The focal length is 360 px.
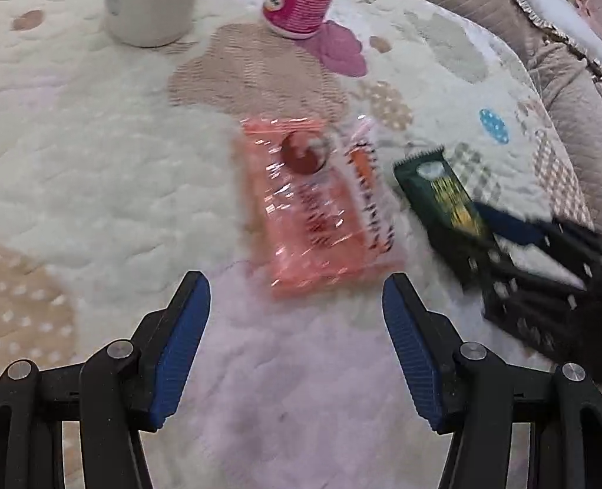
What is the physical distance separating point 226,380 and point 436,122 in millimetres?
240

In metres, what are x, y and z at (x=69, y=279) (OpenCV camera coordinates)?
(-0.103, 0.019, 0.139)

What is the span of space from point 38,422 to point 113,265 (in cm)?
10.2

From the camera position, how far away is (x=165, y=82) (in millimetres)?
190

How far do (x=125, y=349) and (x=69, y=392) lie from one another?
0.061 ft

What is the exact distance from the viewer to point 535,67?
0.903 meters

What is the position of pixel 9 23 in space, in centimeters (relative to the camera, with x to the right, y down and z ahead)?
(-21.0, -14.7, 15.8)

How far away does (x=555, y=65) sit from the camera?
2.838 ft

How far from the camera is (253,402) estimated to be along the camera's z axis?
15.2cm

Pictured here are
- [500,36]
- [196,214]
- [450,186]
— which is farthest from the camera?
[500,36]

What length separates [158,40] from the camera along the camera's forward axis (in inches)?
7.53

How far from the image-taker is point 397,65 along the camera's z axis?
0.904ft

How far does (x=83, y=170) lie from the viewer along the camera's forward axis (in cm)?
15.6

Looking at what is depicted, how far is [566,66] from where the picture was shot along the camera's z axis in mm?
848

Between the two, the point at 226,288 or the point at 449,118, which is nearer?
the point at 226,288

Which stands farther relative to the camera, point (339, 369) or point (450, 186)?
point (450, 186)

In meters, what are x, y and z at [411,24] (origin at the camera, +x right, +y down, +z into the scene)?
(0.118, -0.227, 0.317)

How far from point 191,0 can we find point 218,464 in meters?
0.257

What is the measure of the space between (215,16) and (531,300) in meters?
0.270

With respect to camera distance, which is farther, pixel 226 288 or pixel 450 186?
pixel 450 186

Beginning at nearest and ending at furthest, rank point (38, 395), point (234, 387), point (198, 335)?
1. point (38, 395)
2. point (198, 335)
3. point (234, 387)

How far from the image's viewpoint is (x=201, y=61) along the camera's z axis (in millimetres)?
204

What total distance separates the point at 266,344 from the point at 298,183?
79 millimetres
